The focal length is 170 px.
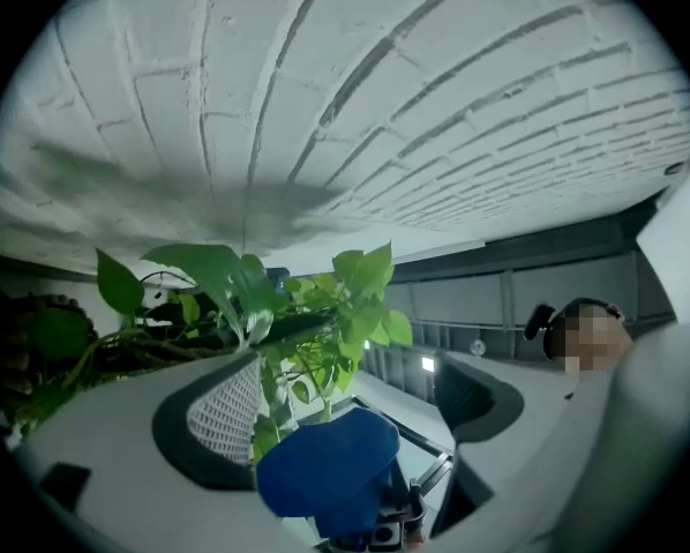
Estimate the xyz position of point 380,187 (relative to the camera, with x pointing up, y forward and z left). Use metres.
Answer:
(0.183, 0.329, -0.072)

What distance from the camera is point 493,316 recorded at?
1.599 metres

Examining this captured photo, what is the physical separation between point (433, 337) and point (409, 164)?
3111 millimetres

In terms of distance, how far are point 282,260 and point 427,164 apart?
1016 millimetres

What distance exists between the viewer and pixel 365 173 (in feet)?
0.900

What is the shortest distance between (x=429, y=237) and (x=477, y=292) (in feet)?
4.558

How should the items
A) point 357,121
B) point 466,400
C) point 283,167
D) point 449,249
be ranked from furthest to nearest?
point 449,249 → point 283,167 → point 357,121 → point 466,400

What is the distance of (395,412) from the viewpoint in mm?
2721

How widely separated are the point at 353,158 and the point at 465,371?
28.1 centimetres

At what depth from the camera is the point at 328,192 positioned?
1.073ft

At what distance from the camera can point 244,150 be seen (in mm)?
176

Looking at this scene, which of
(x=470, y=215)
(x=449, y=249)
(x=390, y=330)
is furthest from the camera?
(x=449, y=249)

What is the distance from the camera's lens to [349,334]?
45.4 centimetres

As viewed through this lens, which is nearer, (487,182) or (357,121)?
(357,121)

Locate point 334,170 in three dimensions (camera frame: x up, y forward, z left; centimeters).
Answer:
(17.3, 25.5, 1.9)

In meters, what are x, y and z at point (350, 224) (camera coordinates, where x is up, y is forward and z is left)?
(0.173, 0.560, -0.017)

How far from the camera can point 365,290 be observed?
46.3 cm

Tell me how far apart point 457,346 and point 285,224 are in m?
2.962

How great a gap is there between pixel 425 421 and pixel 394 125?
3703 millimetres

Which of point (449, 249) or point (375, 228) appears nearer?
point (375, 228)

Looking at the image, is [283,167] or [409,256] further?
[409,256]

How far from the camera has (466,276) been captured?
195.4 cm

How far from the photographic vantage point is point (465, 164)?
0.246 meters
